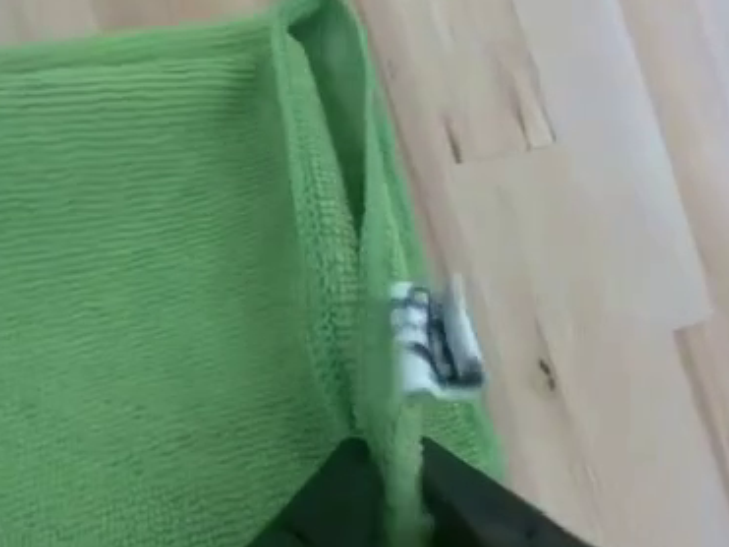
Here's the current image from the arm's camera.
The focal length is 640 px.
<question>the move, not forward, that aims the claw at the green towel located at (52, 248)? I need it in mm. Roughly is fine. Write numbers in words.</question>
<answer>Seventy-four millimetres left and twenty-five millimetres up</answer>
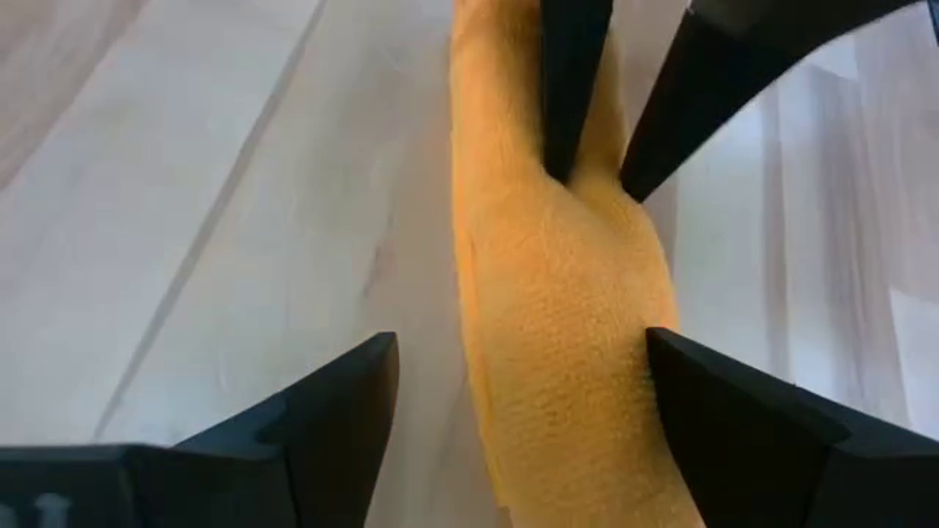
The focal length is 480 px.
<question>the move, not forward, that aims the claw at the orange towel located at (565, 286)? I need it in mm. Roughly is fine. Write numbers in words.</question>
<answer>Twelve millimetres right and thirteen millimetres up</answer>
